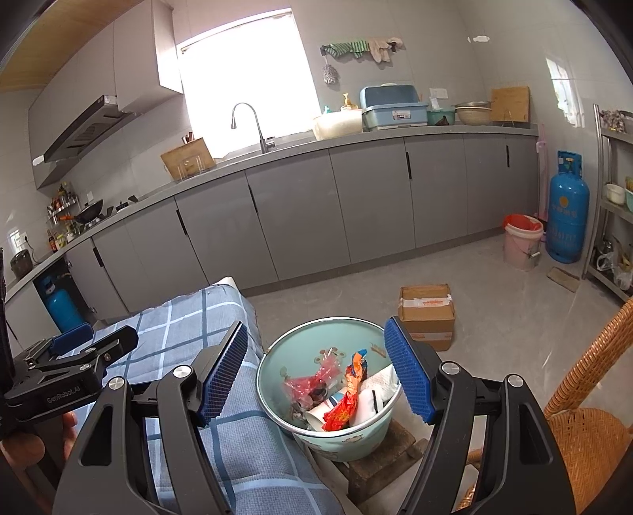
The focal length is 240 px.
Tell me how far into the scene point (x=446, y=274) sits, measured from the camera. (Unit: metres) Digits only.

1.22

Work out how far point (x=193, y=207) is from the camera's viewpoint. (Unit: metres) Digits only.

1.18

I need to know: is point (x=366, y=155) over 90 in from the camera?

No.

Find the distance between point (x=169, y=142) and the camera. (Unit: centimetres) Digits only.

148

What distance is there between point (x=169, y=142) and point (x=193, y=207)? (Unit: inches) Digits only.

33

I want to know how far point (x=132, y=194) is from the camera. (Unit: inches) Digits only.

63

